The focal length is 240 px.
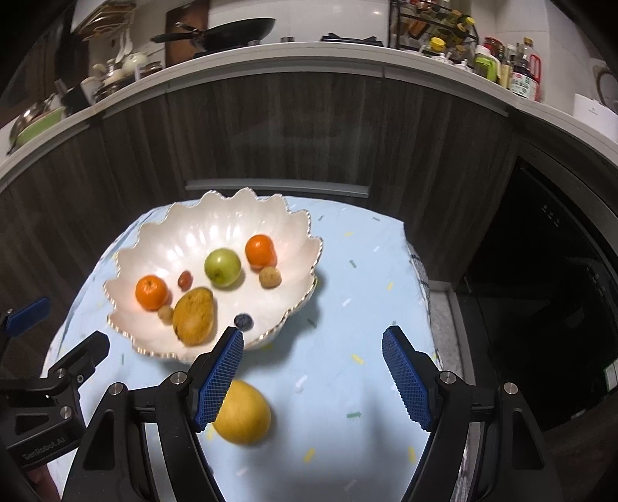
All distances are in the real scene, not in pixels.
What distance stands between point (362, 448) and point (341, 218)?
1.141 ft

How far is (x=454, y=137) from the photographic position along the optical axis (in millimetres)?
467

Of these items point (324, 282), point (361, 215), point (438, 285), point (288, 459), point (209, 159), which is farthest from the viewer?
point (438, 285)

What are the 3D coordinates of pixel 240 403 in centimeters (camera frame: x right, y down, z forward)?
(-5.8, 10.8, 16.0)

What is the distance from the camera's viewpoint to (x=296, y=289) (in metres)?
0.266

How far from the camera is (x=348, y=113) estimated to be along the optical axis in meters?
0.487

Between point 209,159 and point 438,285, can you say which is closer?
point 209,159

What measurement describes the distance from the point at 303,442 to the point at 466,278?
0.784 metres

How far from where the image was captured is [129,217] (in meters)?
0.808

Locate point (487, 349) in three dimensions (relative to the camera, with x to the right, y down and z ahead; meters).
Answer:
(0.520, 0.246, 0.539)

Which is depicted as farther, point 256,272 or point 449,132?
point 449,132

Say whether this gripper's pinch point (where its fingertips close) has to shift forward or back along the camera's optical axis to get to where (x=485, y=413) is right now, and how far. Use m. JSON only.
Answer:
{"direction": "back", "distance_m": 0.073}

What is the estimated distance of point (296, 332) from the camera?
26.2cm

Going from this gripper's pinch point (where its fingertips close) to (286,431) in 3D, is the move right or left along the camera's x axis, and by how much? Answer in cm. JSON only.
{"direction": "left", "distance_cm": 2.6}

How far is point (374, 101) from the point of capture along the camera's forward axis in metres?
0.454

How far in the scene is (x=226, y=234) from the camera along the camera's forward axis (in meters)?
0.360

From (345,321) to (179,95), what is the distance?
2.321 ft

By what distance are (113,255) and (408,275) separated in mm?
513

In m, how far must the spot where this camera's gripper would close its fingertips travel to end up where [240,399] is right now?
0.097

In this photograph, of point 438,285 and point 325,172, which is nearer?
point 325,172

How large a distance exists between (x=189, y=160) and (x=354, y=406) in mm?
753

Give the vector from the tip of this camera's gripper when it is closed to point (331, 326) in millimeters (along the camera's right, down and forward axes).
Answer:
(20, 32, 138)

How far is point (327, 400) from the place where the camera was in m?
0.207

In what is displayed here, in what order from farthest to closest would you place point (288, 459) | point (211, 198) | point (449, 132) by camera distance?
point (449, 132) → point (211, 198) → point (288, 459)

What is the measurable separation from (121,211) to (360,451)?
111.1cm

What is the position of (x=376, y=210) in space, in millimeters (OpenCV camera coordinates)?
(188, -166, 674)

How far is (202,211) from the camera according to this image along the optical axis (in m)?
0.353
